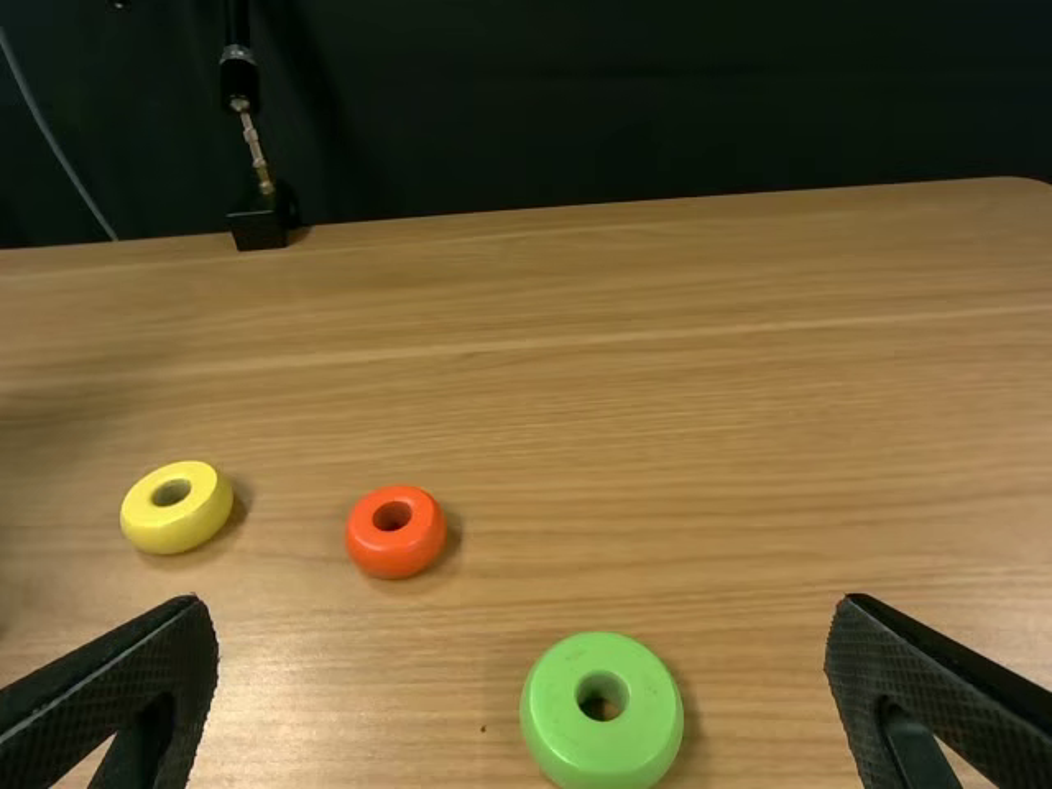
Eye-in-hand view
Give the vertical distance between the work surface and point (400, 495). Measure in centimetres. 2.0 cm
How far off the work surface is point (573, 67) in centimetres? 10.2 cm
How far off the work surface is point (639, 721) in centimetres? 2.0 cm
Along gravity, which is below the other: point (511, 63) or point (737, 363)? point (737, 363)
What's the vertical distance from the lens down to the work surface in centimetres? 22.6 cm
